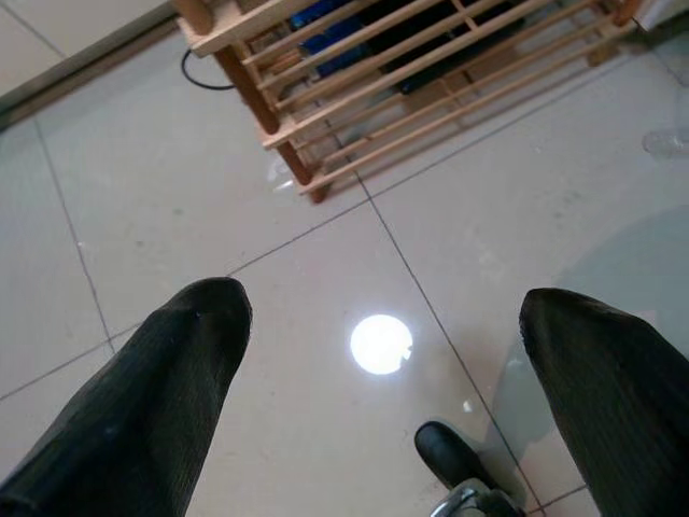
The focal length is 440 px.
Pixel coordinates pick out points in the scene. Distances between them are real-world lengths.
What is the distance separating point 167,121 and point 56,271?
1.301ft

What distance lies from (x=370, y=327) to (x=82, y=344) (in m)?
0.595

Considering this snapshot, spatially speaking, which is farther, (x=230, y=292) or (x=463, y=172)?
(x=463, y=172)

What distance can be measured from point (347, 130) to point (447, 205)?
0.753 ft

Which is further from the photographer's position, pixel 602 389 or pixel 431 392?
pixel 431 392

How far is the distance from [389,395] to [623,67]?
2.388 ft

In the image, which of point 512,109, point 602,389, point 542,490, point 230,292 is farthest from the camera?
point 512,109

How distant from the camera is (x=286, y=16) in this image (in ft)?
1.393

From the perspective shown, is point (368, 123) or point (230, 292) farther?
point (368, 123)

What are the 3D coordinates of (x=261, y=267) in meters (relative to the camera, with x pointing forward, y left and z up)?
(0.818, 0.165, -0.021)

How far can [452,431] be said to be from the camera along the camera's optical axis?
65.7 cm

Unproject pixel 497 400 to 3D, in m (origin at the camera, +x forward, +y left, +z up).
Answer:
(0.706, -0.241, -0.233)

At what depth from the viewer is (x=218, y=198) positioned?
872 mm

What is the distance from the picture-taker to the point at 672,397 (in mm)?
60

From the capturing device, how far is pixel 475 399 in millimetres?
695

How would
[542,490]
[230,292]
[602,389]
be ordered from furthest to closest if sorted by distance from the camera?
[542,490], [230,292], [602,389]

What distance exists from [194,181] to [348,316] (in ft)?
1.384

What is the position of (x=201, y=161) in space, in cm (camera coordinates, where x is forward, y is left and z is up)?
(88.9, 30.0, 19.4)

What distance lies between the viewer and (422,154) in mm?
809

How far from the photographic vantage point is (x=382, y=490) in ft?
2.260

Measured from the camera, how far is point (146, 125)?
925 millimetres

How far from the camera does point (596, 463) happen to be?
7.2cm

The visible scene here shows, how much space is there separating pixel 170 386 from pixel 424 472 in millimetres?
707
